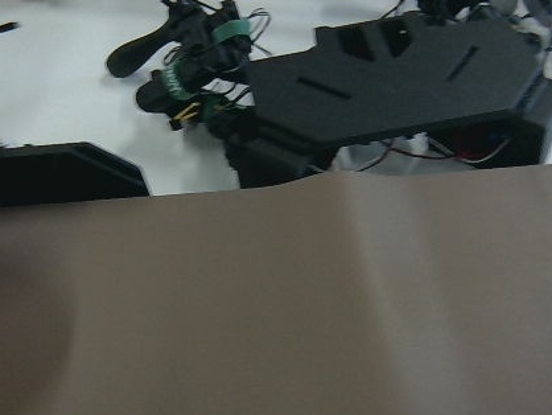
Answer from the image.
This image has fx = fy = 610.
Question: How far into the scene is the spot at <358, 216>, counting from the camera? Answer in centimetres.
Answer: Around 46 cm

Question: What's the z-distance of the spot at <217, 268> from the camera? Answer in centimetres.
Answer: Around 44 cm

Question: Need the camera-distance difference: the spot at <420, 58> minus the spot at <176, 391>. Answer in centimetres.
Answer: Around 16 cm

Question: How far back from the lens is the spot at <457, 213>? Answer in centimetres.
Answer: Around 46 cm

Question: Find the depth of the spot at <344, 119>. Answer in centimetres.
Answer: Around 50 cm

